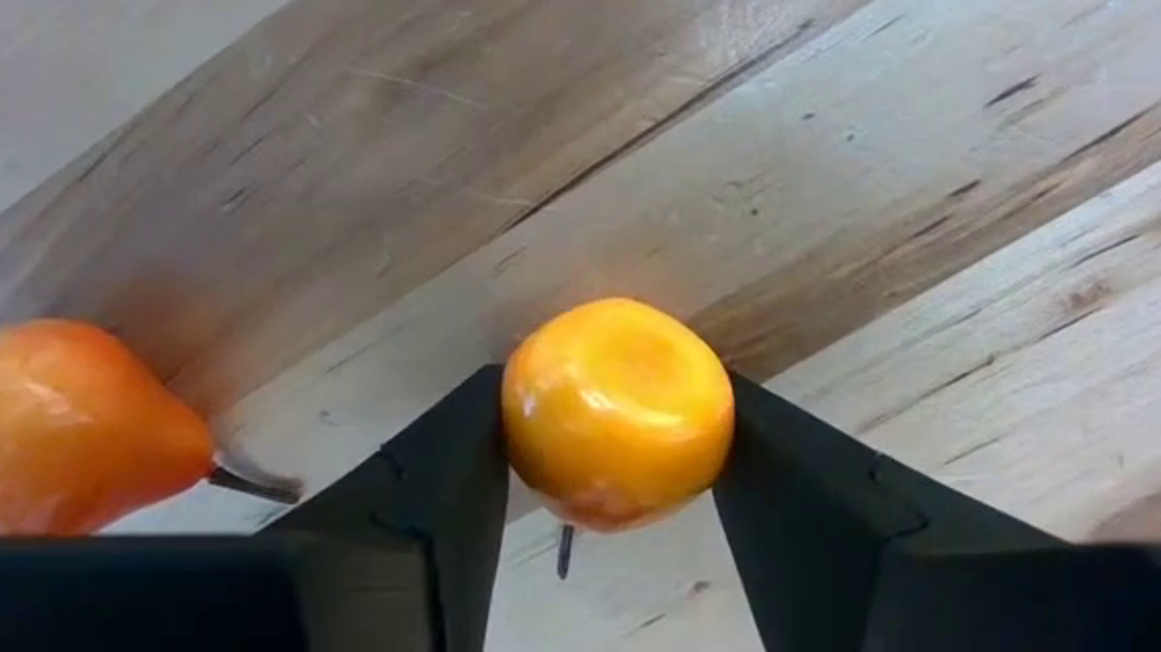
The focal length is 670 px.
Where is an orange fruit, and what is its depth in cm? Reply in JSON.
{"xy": [68, 443], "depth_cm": 8.8}
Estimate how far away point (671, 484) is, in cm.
8.7
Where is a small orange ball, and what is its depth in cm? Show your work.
Location: (618, 402)
Endpoints: (522, 475), (710, 350)
Apparent size = sqrt((710 - 522)^2 + (475 - 350)^2) = 226 px
Actual size: about 3.1 cm
Depth = focal length * actual size / apparent size = 670 * 3.1 / 226 = 9.2 cm
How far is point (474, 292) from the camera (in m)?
0.106
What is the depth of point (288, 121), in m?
0.098
